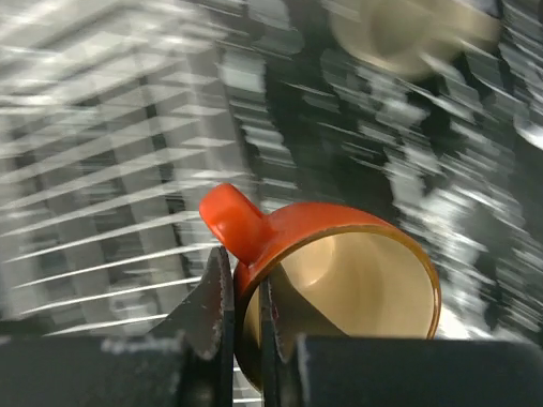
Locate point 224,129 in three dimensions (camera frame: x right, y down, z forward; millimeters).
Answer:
(-41, -64, 359)

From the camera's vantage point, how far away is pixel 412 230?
12.69 inches

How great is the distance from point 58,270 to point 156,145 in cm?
18.2

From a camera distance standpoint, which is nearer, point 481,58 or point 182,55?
point 481,58

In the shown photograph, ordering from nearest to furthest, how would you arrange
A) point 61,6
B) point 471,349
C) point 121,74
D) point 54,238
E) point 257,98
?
point 471,349
point 61,6
point 257,98
point 121,74
point 54,238

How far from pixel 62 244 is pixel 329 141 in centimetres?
29.5

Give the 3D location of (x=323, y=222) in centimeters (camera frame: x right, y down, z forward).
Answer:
(1.5, 0.5, 11.9)

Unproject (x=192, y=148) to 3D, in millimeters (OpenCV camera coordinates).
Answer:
(-70, -49, 370)

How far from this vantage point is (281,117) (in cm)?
34.3

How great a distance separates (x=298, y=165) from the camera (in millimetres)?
343

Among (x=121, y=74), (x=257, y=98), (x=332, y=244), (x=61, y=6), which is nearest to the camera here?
(x=332, y=244)

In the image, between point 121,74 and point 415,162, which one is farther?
point 121,74

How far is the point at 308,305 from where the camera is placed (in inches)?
3.71

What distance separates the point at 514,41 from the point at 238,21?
20.4cm

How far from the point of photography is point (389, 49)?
313 millimetres

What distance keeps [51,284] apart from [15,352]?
46.7cm

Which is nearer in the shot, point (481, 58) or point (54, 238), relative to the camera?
point (481, 58)

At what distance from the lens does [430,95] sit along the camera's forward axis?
12.13 inches

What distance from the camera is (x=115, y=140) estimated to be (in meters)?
0.394

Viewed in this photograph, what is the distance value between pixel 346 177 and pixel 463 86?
0.104m

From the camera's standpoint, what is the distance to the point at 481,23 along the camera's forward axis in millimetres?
293

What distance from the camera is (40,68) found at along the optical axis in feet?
1.349

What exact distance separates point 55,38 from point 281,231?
39.4cm
